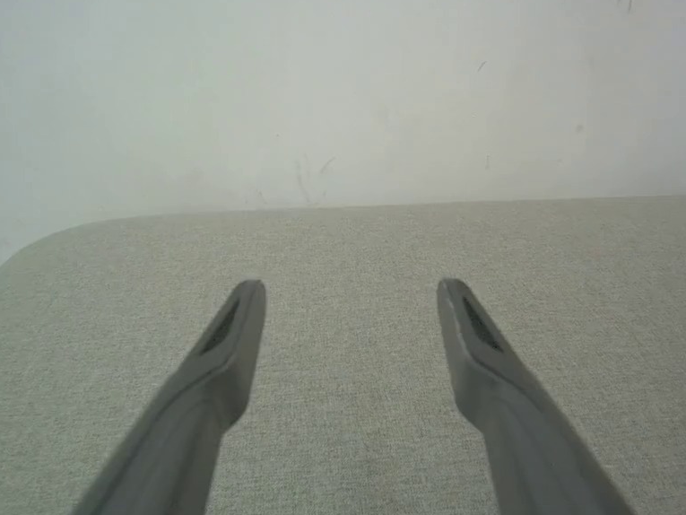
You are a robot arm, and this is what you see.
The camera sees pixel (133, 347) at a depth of 29.7 cm.
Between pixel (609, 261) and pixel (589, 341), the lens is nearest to pixel (589, 341).
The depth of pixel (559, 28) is 51.8 cm.
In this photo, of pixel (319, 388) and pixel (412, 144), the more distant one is pixel (412, 144).
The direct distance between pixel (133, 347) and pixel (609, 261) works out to 35.8 cm.
